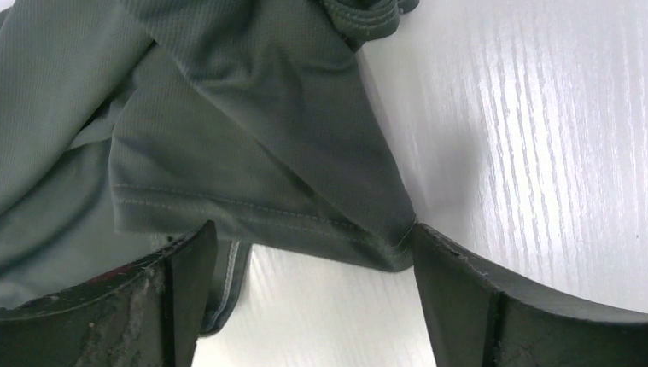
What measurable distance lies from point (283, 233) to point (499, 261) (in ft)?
0.30

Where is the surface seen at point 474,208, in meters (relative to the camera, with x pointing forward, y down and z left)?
(0.150, 0.010, -0.061)

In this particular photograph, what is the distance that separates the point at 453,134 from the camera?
0.477 ft

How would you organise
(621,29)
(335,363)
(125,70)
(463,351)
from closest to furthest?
(463,351) → (621,29) → (125,70) → (335,363)

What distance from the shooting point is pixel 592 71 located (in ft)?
0.42

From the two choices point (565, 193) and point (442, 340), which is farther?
point (565, 193)

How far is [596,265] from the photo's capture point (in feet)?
0.47

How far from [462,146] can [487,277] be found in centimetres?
6.9

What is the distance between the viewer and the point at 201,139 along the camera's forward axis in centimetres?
16.3

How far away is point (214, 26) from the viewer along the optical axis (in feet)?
0.44

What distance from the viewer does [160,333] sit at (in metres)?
0.10

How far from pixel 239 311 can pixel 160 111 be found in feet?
0.35

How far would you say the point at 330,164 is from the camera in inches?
5.87

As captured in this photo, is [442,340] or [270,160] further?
[270,160]

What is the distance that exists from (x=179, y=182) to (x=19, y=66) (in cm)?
9.2

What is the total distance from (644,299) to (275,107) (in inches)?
6.32

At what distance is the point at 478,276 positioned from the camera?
0.09 meters

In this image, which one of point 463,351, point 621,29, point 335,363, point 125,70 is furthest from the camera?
point 335,363

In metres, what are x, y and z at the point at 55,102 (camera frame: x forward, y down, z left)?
(0.170, -0.038, 0.126)

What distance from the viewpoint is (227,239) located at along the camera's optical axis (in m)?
0.18

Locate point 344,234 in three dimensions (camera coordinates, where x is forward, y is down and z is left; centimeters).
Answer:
(16.4, 2.2, -0.9)

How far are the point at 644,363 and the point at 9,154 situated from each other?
24.5cm
